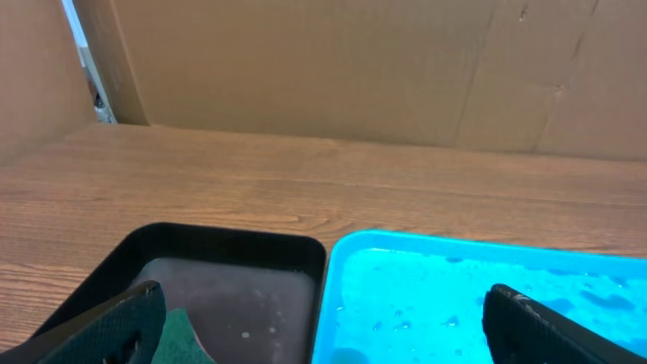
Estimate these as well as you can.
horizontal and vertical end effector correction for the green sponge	left: 10 centimeters / down: 13 centimeters
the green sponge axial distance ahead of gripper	8 centimeters
